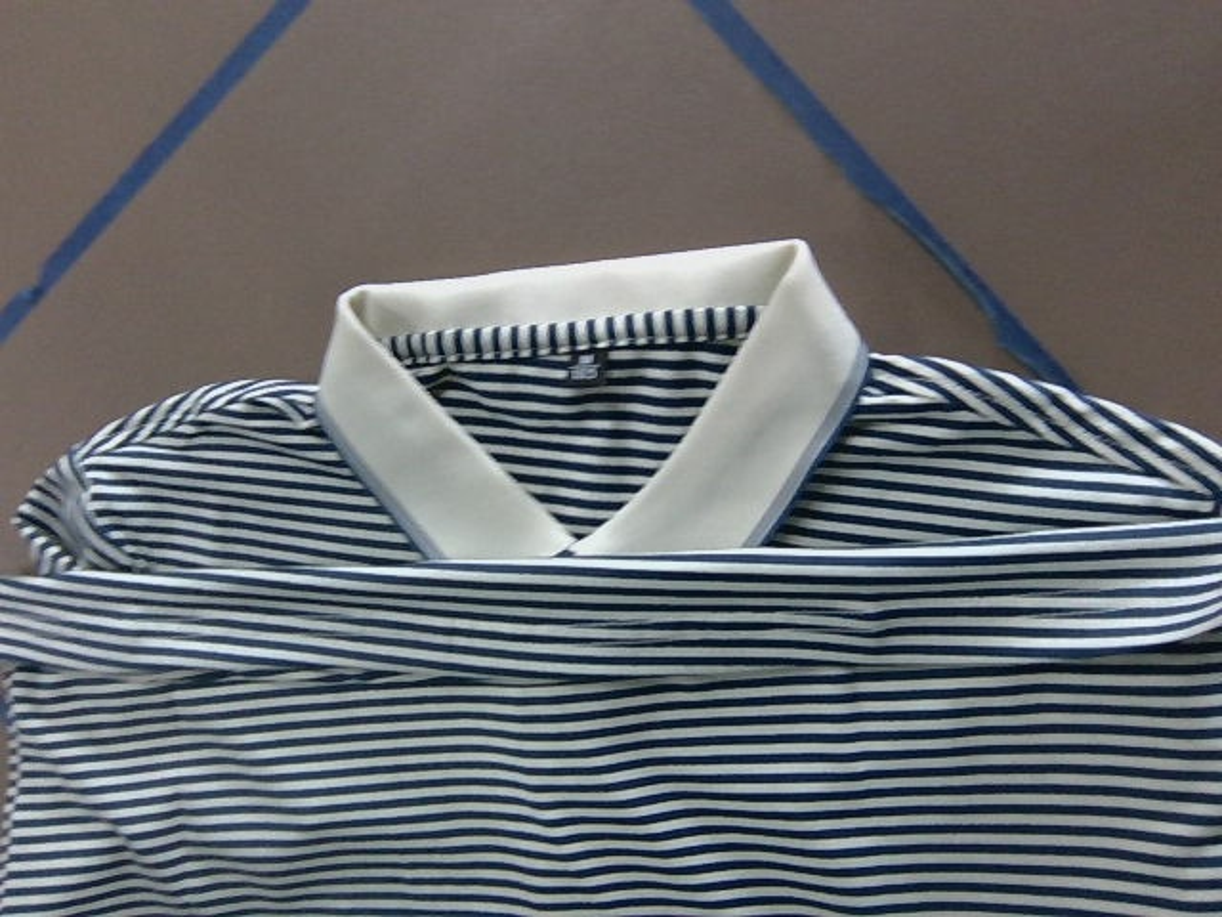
The longest visible dimension of the collar at <783, 400> is 18.2 cm.
The estimated depth of the collar at <783, 400> from the camera is 28.5 cm.
The estimated width of the collar at <783, 400> is 9.9 cm.
